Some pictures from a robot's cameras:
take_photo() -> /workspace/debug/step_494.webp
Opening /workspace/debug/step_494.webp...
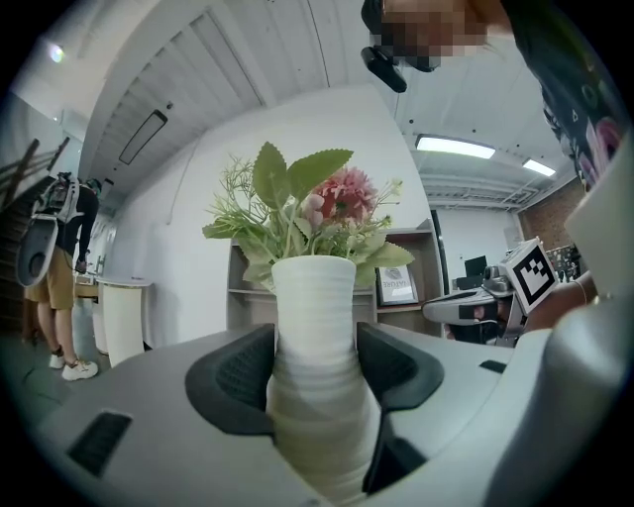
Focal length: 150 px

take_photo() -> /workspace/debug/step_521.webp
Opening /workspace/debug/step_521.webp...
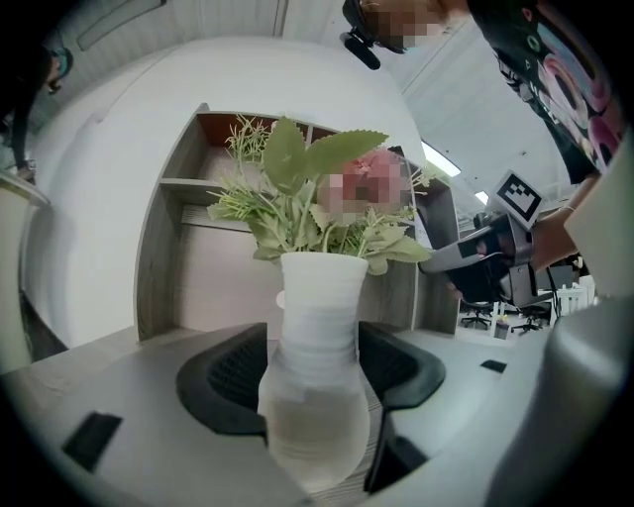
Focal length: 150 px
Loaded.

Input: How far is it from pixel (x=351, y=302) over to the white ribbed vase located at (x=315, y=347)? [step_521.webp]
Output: 3.1 centimetres
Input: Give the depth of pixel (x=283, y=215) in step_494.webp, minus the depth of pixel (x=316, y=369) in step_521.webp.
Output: 3.3 centimetres
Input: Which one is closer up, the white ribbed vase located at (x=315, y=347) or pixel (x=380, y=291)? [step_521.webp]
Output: the white ribbed vase located at (x=315, y=347)
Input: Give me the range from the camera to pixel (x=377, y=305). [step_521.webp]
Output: 41.3 centimetres
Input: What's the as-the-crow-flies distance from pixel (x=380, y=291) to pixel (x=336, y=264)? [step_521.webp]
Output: 40.6 centimetres
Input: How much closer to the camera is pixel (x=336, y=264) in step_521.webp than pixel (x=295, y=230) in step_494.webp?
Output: 2.2 centimetres
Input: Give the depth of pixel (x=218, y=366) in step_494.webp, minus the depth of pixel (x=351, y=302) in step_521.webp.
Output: -3.8 centimetres
